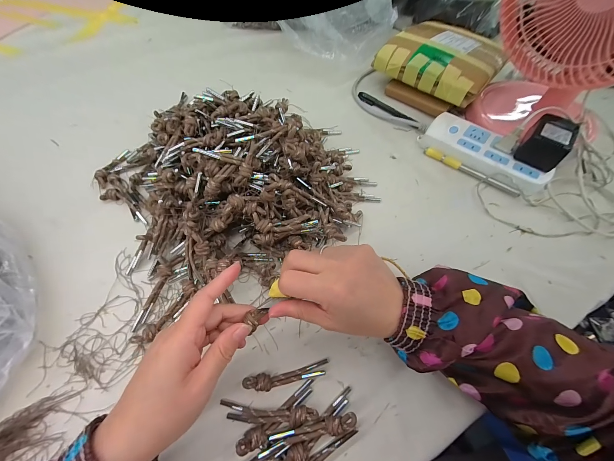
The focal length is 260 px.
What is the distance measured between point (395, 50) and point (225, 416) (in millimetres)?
596

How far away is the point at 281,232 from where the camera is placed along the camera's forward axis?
312 millimetres

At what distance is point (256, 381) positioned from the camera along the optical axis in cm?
25.8

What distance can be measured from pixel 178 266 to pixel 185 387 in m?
0.18

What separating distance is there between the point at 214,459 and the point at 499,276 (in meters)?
0.37

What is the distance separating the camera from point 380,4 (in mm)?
529

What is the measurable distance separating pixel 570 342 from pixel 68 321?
506 mm

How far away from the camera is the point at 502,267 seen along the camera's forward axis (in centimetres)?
32.9

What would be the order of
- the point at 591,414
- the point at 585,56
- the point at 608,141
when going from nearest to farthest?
the point at 591,414 → the point at 585,56 → the point at 608,141

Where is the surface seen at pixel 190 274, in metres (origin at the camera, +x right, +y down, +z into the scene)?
(-0.141, 0.053, 0.316)

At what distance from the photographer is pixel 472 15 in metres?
0.55

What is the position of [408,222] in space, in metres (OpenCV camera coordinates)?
(0.144, -0.012, 0.372)

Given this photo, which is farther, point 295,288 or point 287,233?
point 287,233

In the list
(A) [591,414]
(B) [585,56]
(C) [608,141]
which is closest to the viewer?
(A) [591,414]

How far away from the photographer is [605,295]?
1.020ft

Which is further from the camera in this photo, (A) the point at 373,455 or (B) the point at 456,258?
(B) the point at 456,258

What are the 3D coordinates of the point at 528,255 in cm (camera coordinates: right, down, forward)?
(28.5, 3.2, 33.6)

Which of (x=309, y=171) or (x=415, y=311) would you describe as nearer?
(x=415, y=311)

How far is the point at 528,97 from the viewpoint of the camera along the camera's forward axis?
530mm

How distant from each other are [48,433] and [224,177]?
0.30 meters

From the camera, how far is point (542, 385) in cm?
19.8

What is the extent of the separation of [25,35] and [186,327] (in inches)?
34.20

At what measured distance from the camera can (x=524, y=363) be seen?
20.6cm
